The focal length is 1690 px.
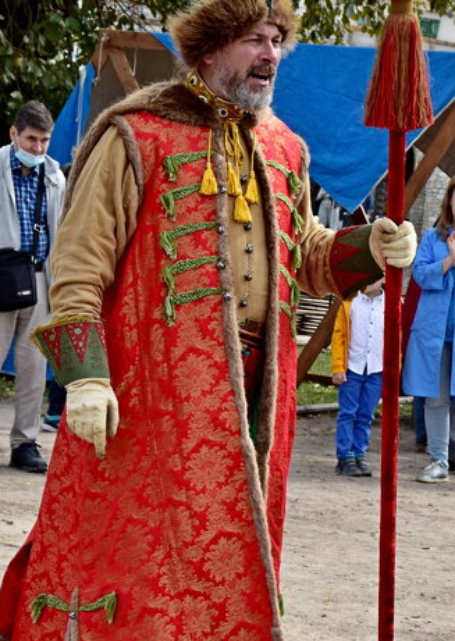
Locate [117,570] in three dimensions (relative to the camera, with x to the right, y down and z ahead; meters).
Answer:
(-0.25, 0.57, 3.85)

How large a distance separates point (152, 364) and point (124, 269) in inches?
9.6

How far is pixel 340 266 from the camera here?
174 inches

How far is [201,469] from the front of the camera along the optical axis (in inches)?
153

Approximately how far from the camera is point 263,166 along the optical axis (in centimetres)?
421

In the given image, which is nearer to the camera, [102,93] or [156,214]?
[156,214]

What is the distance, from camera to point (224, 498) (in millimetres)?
3886

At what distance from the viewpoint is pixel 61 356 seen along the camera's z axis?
383cm

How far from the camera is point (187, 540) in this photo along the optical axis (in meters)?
3.86

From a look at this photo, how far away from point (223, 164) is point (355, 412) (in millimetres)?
6116

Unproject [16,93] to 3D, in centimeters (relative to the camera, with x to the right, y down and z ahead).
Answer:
(-178, -191, 1417)

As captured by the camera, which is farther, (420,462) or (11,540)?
(420,462)

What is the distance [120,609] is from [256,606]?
311 millimetres

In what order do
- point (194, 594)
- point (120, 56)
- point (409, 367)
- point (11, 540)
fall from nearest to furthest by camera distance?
point (194, 594)
point (11, 540)
point (409, 367)
point (120, 56)

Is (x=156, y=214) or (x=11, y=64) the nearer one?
(x=156, y=214)

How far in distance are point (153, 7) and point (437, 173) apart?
17.0ft

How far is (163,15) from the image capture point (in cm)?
1514

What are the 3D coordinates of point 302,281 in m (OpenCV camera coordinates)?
(0.20, -0.10, 4.50)

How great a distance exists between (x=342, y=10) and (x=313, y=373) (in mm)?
3237

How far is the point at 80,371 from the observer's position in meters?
3.81

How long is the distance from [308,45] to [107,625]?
8.29 metres

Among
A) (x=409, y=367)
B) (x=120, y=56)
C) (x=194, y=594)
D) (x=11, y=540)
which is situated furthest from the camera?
(x=120, y=56)

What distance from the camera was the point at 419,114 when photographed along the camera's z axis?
4.27 m
